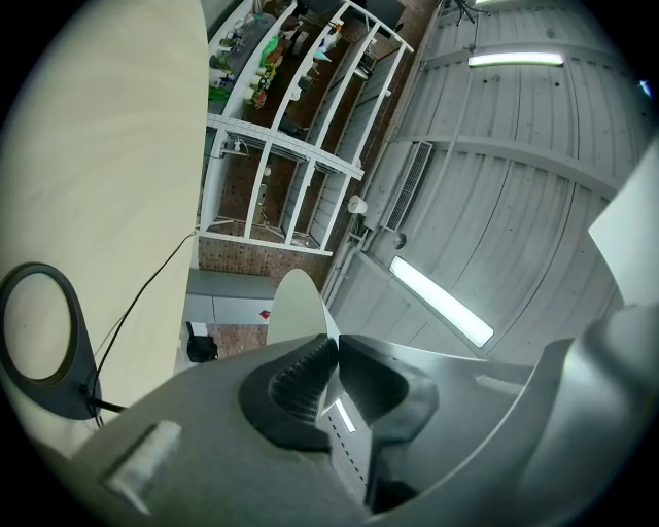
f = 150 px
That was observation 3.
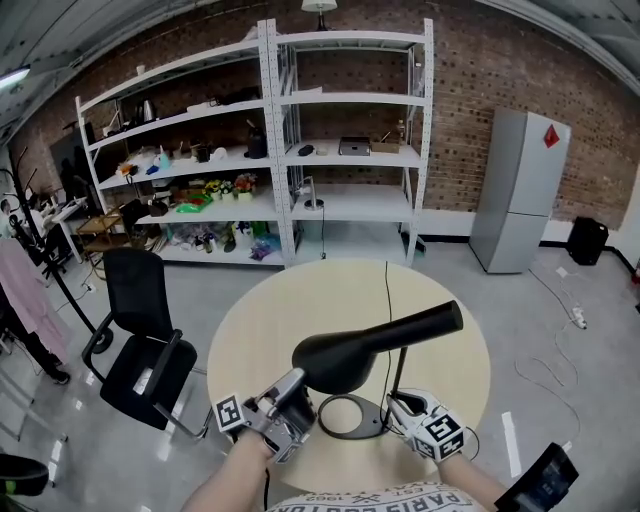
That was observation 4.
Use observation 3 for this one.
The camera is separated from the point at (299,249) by 1.59m.
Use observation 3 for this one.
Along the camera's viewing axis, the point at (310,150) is 1.18m out.
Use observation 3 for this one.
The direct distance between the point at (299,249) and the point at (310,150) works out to 0.94m.
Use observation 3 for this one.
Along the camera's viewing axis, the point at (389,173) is 1.88m out.
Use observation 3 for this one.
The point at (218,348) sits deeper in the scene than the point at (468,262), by 1.36m.
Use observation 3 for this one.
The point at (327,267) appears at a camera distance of 2.71m.
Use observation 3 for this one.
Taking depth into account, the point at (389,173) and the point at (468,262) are 1.47m apart.
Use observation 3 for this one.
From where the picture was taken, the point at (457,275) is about 1.31m away.
